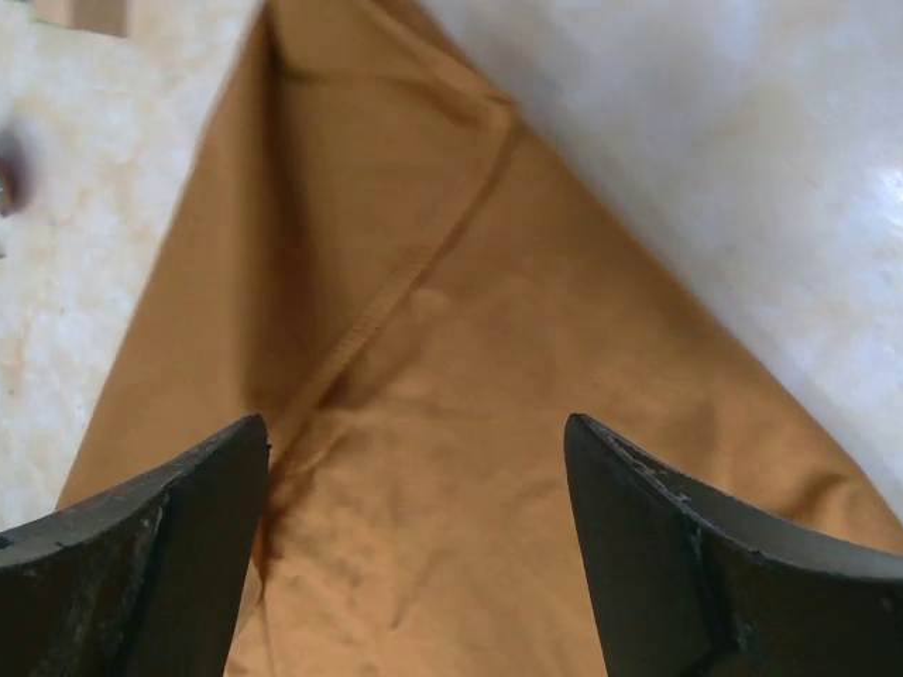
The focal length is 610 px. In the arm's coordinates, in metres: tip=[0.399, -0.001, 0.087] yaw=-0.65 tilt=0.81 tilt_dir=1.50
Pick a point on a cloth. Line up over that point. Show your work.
Cloth: at (408, 299)
Spot straight below the gripper: (516, 367)
Error right in the image ≈ -0.042 m
Error up in the image ≈ 0.020 m
Image right, in the arm's axes = (cos(yaw), sin(yaw)) = (cos(-0.65), sin(-0.65)) = (0.796, -0.605)
Image up, in the arm's axes = (-sin(yaw), cos(yaw)) = (0.605, 0.796)
Move = error right × image right + error up × image up = -0.042 × (0.796, -0.605) + 0.020 × (0.605, 0.796) = (-0.021, 0.041) m
Target = tip + move = (0.399, -0.001) + (-0.021, 0.041) = (0.378, 0.040) m
Distance to move = √((-0.021)² + 0.041²) = 0.046 m
Lined up to begin with (within 0.02 m)? 0.046 ≥ 0.02, so no
